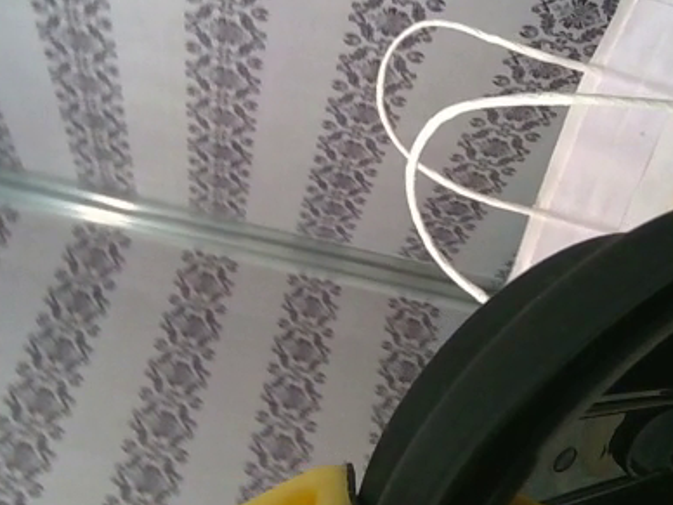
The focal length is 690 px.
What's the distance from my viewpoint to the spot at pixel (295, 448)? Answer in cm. 79.9 cm
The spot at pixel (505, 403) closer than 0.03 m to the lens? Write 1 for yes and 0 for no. 0
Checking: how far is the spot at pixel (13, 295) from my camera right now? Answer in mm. 824 mm
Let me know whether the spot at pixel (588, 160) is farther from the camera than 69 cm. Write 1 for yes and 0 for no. 0
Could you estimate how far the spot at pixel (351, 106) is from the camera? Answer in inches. 25.9 in
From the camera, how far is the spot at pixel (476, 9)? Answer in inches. 20.8 in
